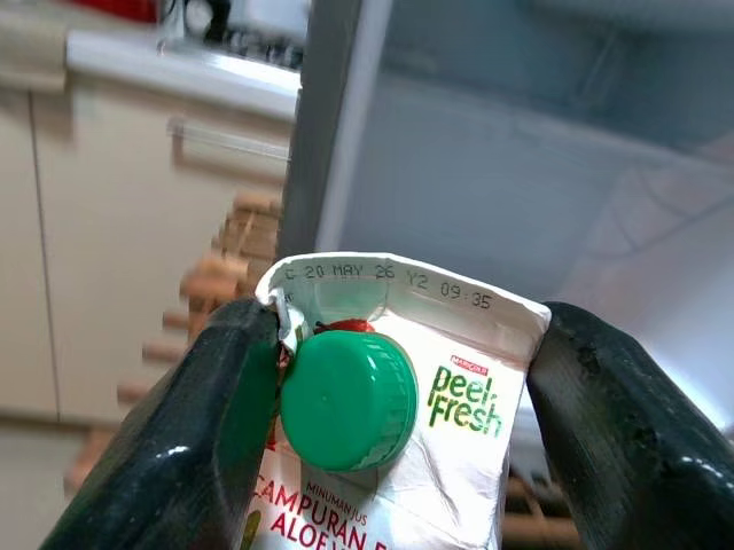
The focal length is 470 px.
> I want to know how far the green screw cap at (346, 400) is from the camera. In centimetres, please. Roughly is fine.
About 8 cm
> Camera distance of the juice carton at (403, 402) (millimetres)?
About 85 mm
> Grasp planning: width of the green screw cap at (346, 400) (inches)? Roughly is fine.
About 1 in
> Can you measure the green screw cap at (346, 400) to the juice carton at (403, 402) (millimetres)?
About 10 mm
